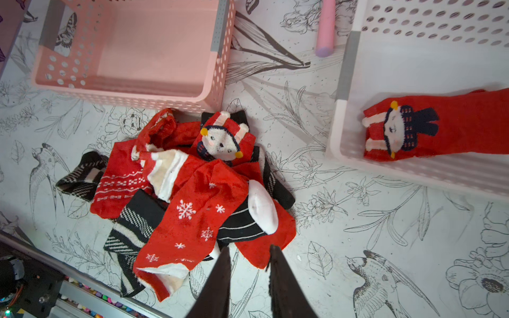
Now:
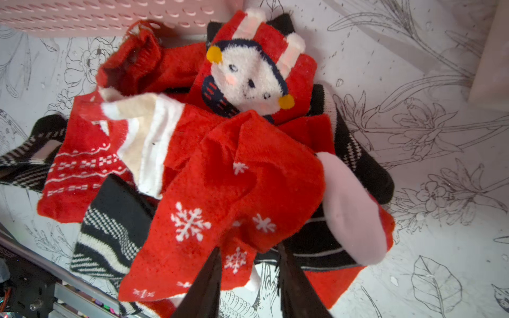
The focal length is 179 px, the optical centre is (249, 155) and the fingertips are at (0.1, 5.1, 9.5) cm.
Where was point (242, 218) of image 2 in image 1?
[211, 207]
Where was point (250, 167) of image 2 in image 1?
[217, 185]
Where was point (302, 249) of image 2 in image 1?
[239, 225]
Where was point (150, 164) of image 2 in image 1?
[166, 182]
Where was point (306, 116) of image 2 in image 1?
[248, 162]
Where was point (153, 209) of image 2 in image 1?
[165, 206]
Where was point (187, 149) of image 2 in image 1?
[187, 175]
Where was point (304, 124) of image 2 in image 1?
[246, 166]
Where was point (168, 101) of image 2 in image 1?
[181, 153]
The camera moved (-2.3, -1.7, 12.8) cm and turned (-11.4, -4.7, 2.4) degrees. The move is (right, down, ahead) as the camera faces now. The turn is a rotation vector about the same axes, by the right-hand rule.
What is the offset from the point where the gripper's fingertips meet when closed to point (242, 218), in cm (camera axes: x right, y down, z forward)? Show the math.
Match in image 1: (211, 207)
Lens distortion: small, but non-square pixels can throw off triangulation
Depth ≈ 9.8 cm
Right of the camera ≈ -0.4 cm
Down from the camera ≈ 3.2 cm
From the fingertips = (right, down, depth) - fingertips = (-0.4, 3.2, 9.8) - (0.1, 5.1, 9.5) = (-0.5, -1.9, 0.3) cm
Between the fingers? maybe
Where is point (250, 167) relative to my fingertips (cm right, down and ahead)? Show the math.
Match in image 1: (217, 185)
Lens distortion: small, but non-square pixels can throw off triangulation
Depth ≈ 11.3 cm
Right of the camera = (x - centre x) * depth / focal length = (250 - 249) * 11.3 / 179 = 0.1 cm
Down from the camera = (y - centre y) * depth / focal length = (167 - 155) * 11.3 / 179 = 0.8 cm
From the fingertips = (right, down, depth) - fingertips = (0.1, 0.8, 11.3) - (0.1, 5.1, 9.5) = (0.0, -4.3, 1.8) cm
Between the fingers? no
